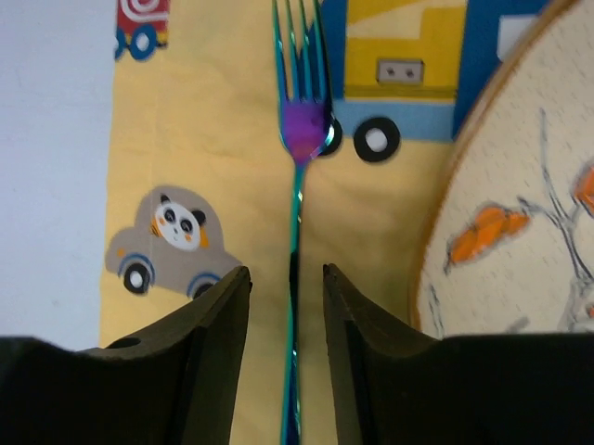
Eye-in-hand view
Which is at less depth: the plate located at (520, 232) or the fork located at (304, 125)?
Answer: Of the plate located at (520, 232) and the fork located at (304, 125), the camera is closer to the plate.
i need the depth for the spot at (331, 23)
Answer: The spot at (331, 23) appears at a camera distance of 14.4 cm.
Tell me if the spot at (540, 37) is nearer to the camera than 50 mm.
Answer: No.
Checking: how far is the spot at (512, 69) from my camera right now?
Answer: The range from the camera to the spot at (512, 69) is 10.3 cm.
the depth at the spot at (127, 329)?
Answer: The camera sees the spot at (127, 329) at a depth of 19.4 cm.
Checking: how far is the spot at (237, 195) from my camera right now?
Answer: The range from the camera to the spot at (237, 195) is 16.5 cm.
